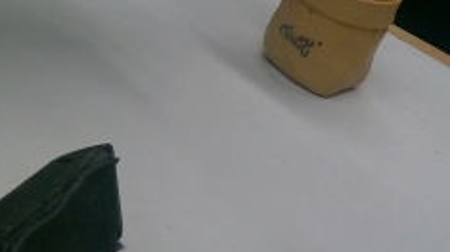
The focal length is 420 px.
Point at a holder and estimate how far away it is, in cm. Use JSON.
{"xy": [326, 31], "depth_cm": 27.9}
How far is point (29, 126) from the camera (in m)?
0.206
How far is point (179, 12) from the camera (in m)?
0.359
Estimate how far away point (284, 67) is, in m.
0.312
